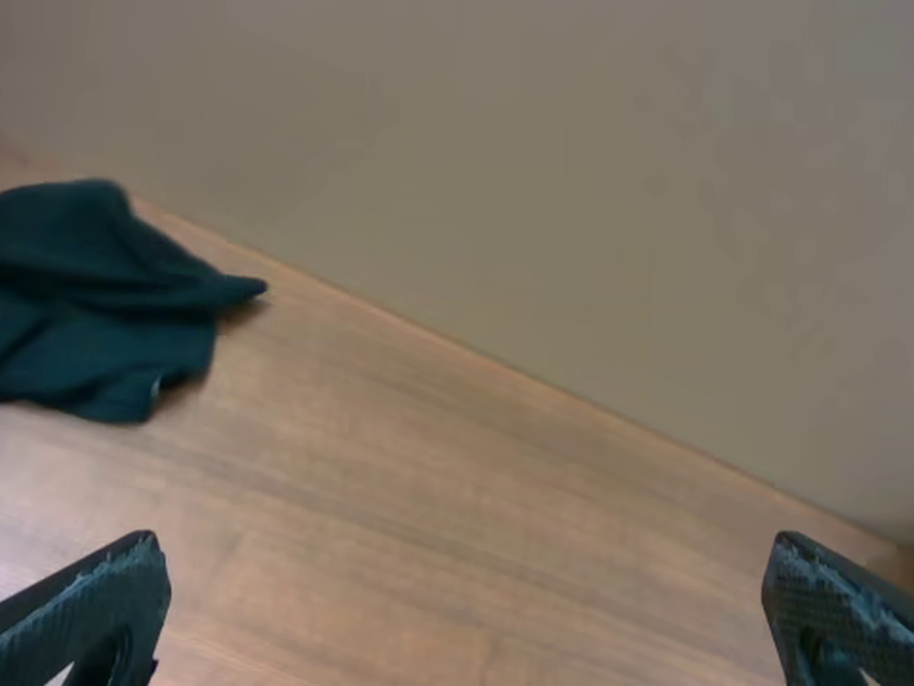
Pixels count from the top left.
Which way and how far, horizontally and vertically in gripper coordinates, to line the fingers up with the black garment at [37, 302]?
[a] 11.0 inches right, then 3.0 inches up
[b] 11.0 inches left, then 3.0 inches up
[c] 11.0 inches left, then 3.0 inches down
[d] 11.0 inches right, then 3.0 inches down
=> c
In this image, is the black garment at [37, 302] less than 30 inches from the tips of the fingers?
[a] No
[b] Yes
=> b
